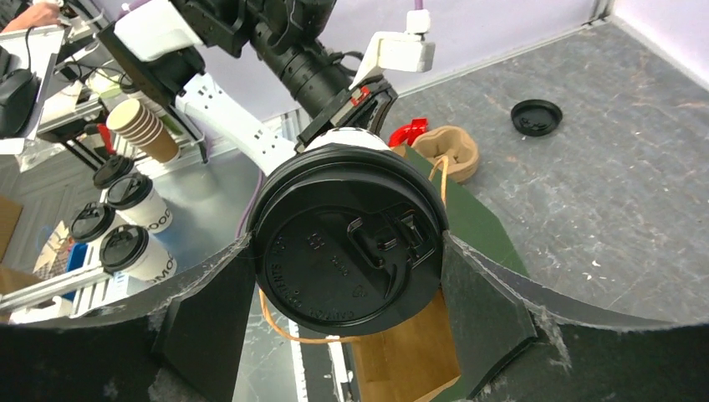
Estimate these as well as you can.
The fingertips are 44.1 cm off the table.
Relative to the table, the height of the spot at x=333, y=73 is 36.2 cm.
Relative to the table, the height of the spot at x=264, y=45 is 39.4 cm.
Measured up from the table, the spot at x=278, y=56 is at 38.5 cm.
